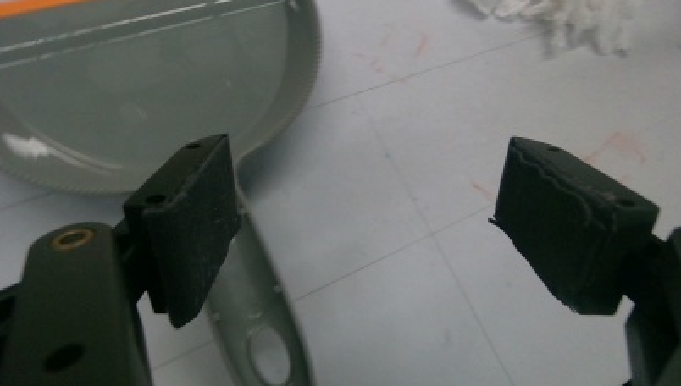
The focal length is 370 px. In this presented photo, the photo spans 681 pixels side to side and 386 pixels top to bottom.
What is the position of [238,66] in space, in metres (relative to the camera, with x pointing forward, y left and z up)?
(0.210, 0.058, 0.072)

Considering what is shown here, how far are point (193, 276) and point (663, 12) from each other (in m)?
0.383

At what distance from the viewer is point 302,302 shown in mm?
171

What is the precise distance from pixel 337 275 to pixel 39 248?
0.416ft

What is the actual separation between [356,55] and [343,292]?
0.142 m

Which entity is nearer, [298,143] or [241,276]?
[241,276]

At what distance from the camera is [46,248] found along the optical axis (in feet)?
0.221

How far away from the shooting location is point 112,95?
193mm

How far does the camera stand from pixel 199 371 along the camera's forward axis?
155mm

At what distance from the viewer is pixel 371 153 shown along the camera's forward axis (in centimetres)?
20.5

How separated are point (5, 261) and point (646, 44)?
0.411 metres

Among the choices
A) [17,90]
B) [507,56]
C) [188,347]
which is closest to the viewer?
[188,347]

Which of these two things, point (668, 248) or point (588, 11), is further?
point (588, 11)

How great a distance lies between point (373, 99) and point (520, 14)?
0.136m

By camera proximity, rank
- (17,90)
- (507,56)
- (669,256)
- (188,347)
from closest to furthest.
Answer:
(669,256)
(188,347)
(17,90)
(507,56)

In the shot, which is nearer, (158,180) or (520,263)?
(158,180)

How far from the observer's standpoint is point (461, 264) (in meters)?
0.189

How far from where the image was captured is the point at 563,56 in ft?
0.823

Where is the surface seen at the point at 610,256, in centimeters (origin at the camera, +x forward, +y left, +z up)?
(7.2, -5.4, -1.3)

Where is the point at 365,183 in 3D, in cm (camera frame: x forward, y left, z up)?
(19.8, -1.3, 0.5)

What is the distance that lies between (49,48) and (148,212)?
19.0 cm

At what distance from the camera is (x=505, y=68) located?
240mm

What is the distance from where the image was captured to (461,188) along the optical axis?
0.205 meters
